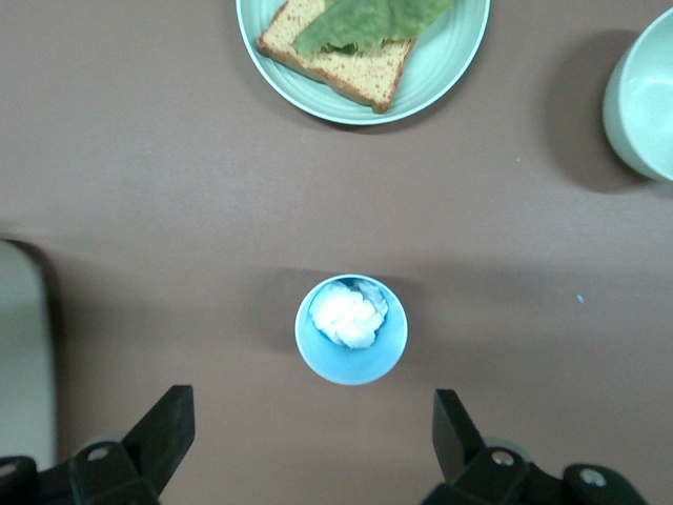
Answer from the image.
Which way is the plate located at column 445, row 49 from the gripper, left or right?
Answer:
right
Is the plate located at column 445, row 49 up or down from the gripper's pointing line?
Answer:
up
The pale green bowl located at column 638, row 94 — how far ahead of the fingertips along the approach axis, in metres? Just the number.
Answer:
0.182
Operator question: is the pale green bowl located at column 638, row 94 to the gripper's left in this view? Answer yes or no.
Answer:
No
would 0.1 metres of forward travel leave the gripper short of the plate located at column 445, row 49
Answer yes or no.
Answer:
Yes
